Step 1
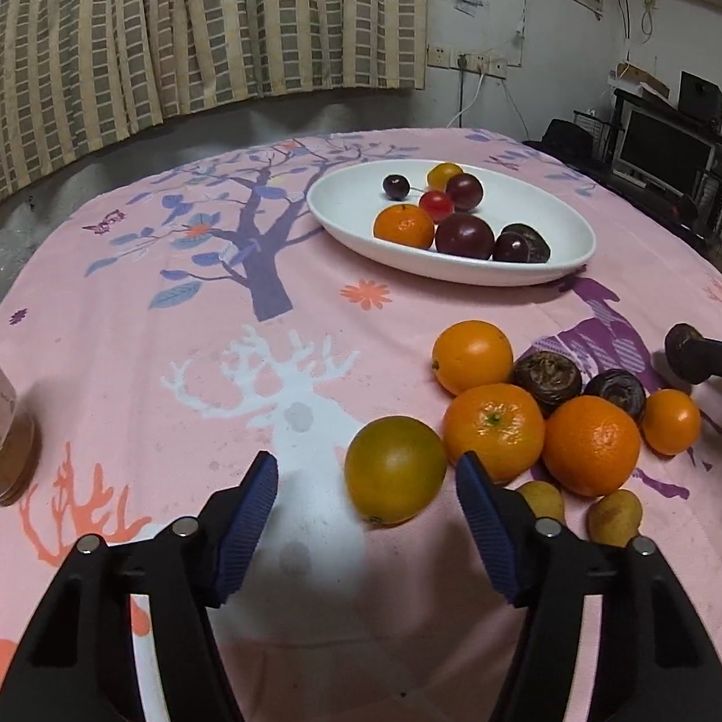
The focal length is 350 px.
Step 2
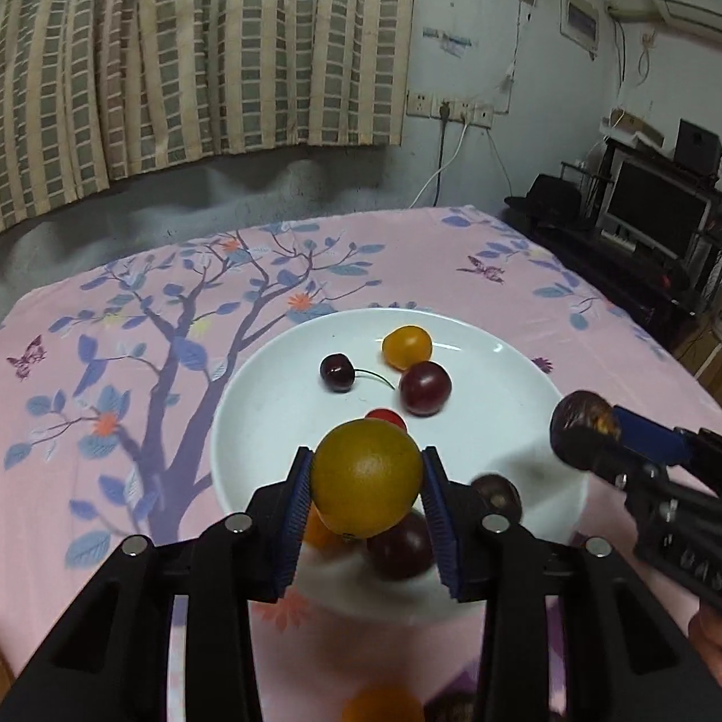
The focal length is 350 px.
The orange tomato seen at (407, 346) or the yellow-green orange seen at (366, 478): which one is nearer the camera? The yellow-green orange
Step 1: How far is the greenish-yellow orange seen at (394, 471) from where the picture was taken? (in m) 0.115 m
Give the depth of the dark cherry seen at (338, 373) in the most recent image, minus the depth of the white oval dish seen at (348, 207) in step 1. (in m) -0.040 m
